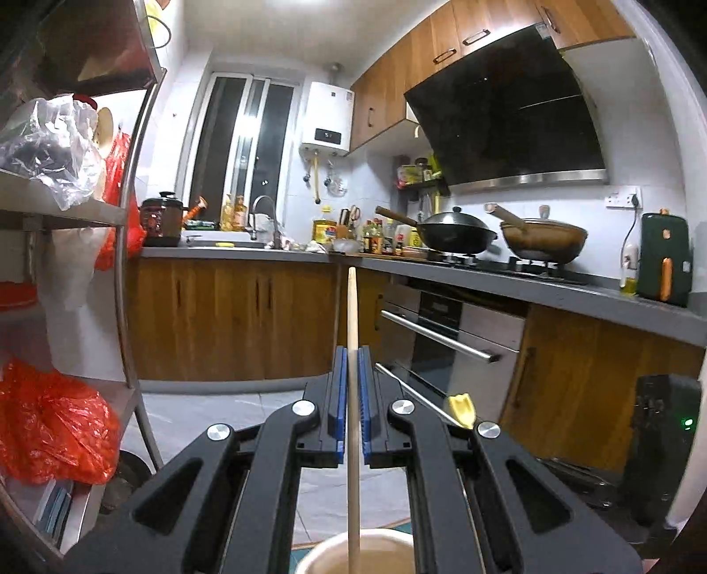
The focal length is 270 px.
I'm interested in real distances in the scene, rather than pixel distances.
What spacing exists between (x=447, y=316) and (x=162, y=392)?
4.779 feet

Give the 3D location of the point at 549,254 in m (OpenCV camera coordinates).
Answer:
(0.587, -0.102, 0.641)

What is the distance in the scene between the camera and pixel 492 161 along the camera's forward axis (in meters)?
1.030

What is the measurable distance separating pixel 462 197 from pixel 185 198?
1.849 metres

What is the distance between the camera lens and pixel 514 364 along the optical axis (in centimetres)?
52.7

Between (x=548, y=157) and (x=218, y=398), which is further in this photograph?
(x=218, y=398)

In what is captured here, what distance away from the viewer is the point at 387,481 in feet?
2.759

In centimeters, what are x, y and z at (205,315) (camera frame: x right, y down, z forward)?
(-71.5, 13.1, 121.4)

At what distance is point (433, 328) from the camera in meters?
0.797

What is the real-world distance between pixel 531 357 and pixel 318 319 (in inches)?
44.70

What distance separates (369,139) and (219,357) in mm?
1557

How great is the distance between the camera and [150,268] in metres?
1.057

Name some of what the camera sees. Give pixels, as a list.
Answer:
- wooden chopstick [352,318]

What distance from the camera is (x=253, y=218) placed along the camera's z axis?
1.720m

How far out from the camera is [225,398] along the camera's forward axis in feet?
4.215

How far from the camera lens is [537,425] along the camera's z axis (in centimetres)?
44.1

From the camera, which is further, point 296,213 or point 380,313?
point 296,213

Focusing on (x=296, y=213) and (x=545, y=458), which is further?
(x=296, y=213)
